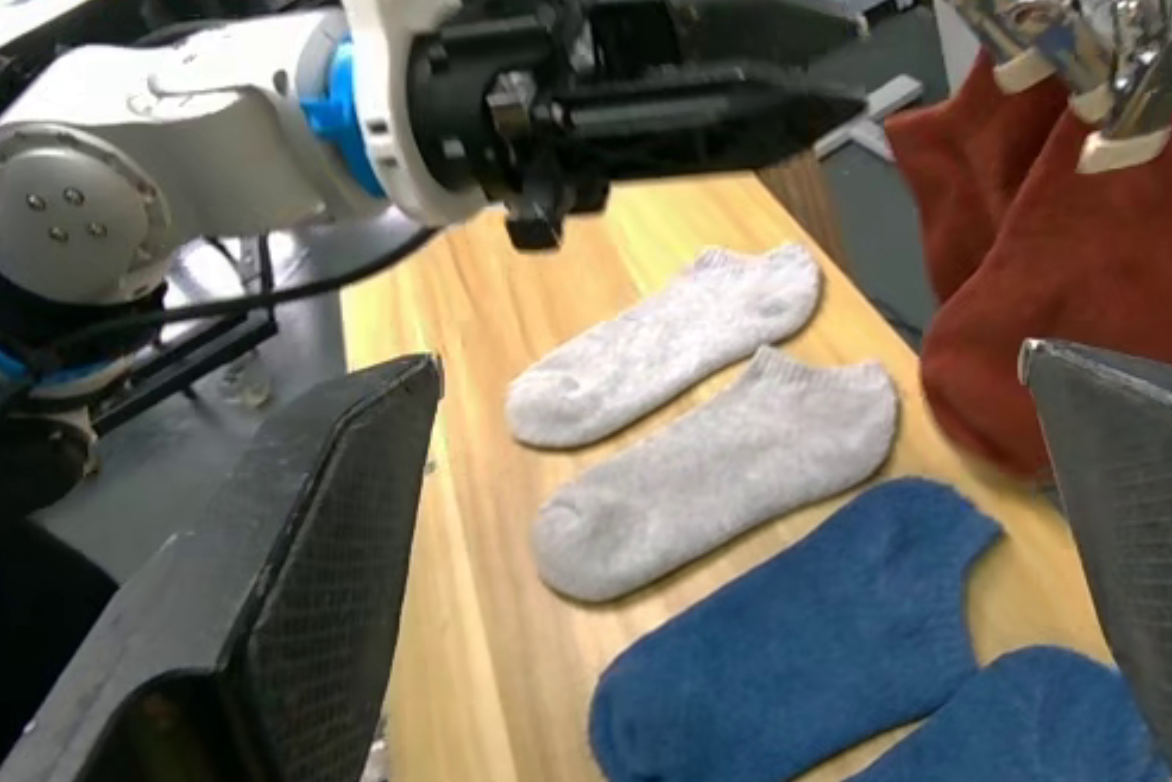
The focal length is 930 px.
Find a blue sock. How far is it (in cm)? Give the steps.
Position in the image: (833, 645)
Edges: (750, 573), (860, 740)
Span in the image = sqrt((860 - 750)^2 + (740 - 573)^2) = 200 px
True span: about 7.7 cm
Distance from the camera = focal length * true span / span in the image = 930 * 7.7 / 200 = 35.8 cm
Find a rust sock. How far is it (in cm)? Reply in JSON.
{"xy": [1149, 260], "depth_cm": 31.0}
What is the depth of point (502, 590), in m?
0.430
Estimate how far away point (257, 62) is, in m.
0.243
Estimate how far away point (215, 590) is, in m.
0.062
